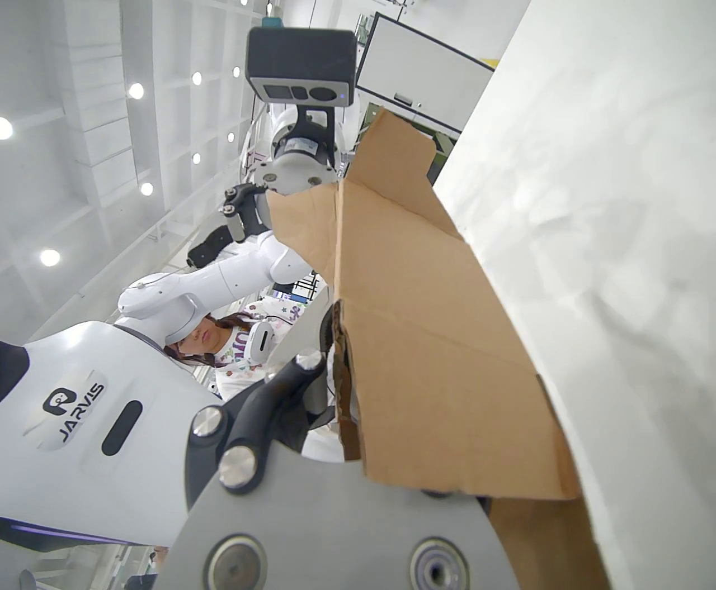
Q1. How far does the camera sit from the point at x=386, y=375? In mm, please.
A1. ~65 millimetres

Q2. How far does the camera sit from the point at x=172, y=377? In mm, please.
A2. ~404 millimetres

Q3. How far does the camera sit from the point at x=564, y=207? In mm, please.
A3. ~253 millimetres

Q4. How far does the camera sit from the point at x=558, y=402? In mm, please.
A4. ~209 millimetres

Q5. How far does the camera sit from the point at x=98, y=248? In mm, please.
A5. ~4039 millimetres

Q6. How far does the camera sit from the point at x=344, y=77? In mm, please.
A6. ~150 millimetres

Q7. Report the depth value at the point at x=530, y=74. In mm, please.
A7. ~351 millimetres

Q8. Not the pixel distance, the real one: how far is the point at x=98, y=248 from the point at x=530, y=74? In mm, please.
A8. ~5689 millimetres

